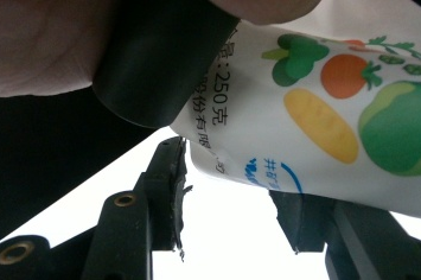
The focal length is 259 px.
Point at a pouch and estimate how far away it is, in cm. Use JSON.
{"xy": [332, 112], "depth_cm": 6.1}
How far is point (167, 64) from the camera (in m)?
0.075
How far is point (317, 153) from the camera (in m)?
0.065
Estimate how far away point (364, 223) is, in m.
0.062
